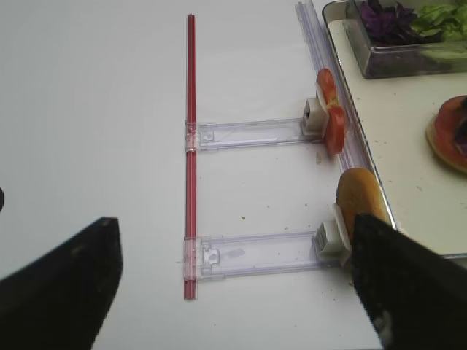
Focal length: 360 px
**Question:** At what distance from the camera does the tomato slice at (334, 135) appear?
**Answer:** 34.3 centimetres.

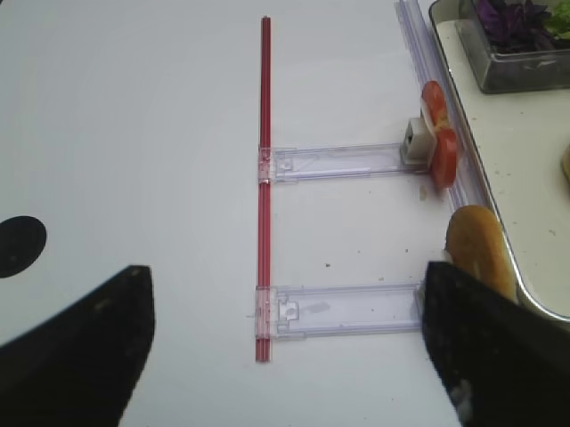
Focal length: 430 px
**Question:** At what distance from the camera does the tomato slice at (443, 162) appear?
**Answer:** 33.8 centimetres.

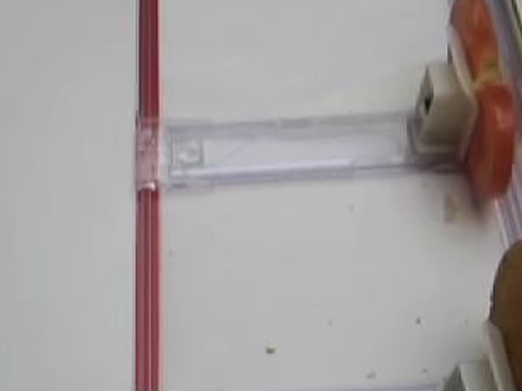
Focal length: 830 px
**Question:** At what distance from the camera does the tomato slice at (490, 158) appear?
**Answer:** 33.4 centimetres.

